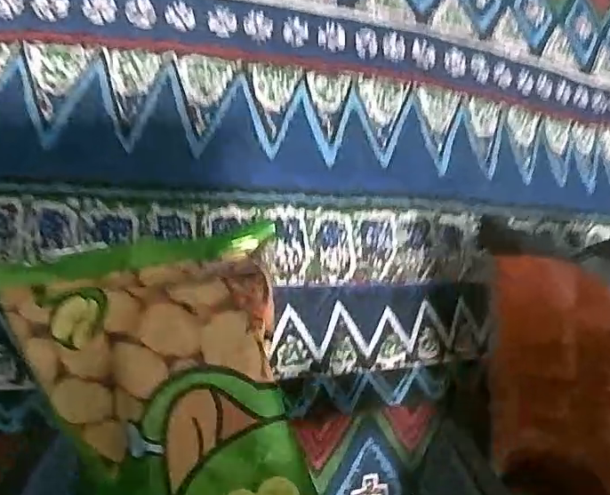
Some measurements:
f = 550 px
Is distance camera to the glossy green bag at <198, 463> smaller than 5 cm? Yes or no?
no
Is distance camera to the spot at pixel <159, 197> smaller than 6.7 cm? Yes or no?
no
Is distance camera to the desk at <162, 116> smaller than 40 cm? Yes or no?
yes
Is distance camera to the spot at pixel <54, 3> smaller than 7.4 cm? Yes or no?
no
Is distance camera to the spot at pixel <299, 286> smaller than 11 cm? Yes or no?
no
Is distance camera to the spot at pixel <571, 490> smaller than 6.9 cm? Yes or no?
no
